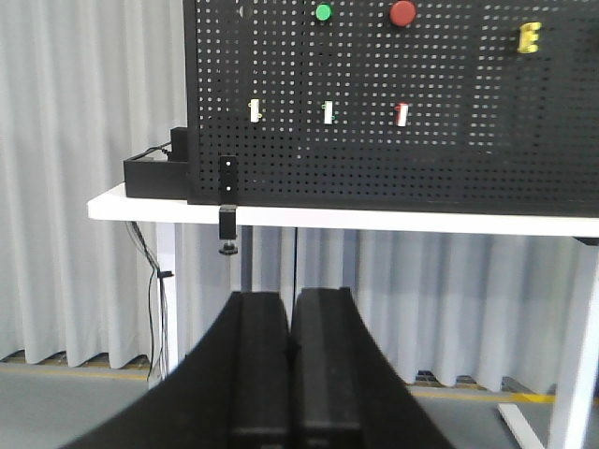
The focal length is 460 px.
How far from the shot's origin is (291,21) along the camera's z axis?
0.774 m

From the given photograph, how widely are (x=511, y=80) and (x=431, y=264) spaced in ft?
3.126

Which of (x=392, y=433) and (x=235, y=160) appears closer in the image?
(x=392, y=433)

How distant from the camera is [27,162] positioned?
1.614 metres

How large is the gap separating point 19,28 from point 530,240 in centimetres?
184.1

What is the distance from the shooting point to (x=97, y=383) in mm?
1681

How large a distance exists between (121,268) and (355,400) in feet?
5.674

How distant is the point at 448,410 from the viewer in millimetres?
1618

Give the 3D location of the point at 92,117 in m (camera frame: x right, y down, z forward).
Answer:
(-0.666, -0.294, 1.562)

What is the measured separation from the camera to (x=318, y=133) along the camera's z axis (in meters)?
0.818

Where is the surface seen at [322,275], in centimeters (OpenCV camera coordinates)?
(11.2, 24.8, 162.0)

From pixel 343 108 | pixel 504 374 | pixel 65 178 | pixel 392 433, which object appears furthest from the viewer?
pixel 504 374

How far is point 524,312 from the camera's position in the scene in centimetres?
167.0

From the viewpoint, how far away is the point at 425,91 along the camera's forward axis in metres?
0.799

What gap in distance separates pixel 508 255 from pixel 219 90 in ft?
3.994

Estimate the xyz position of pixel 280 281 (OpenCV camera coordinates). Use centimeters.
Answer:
(-3.6, 26.8, 162.4)

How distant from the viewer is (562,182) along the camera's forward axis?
2.718 feet

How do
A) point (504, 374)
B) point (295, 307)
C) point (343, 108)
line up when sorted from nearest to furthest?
1. point (295, 307)
2. point (343, 108)
3. point (504, 374)

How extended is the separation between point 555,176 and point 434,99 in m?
0.257

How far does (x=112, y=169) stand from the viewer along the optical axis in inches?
63.28

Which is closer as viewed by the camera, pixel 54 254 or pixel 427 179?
pixel 427 179

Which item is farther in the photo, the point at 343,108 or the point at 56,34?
the point at 56,34

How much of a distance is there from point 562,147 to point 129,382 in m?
1.562
